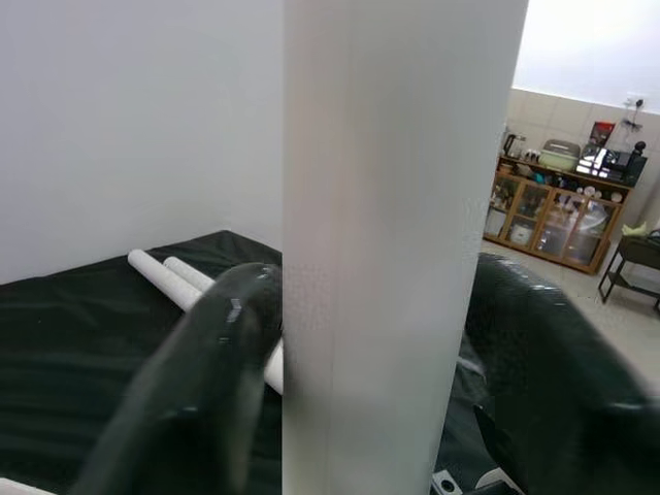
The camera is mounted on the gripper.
The estimated depth of the spot at (455, 269) from the camera is 6.8 centimetres.
The spot at (164, 276) has a depth from the camera of 62.6 centimetres.
From the lens, the spot at (405, 365) is about 7.3 centimetres away.
Measured from the camera, the spot at (297, 459) is 8.7 centimetres away.
A straight line from the spot at (455, 269) to the spot at (333, 183) would be 2.4 centimetres long.
The z-distance from the camera to the spot at (424, 159) is 6.0 centimetres.
In camera coordinates, the spot at (333, 183) has a depth of 6.3 centimetres.
Measured point to point, the spot at (424, 159) and the spot at (164, 276) are 62.8 centimetres apart.
